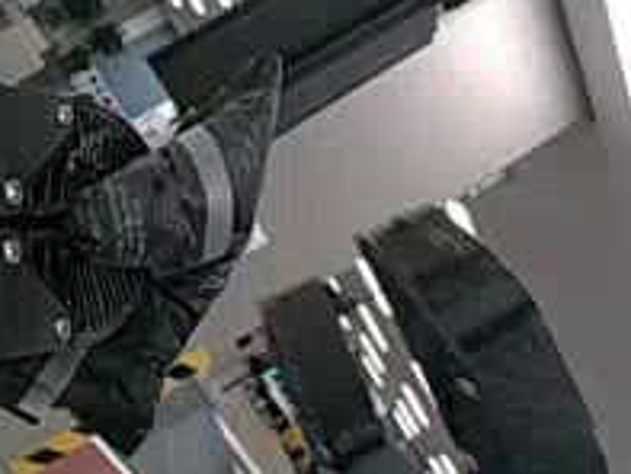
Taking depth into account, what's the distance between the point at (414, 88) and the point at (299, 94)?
about 94 centimeters
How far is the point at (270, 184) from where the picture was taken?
about 255 centimeters
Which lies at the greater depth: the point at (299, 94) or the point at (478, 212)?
the point at (478, 212)
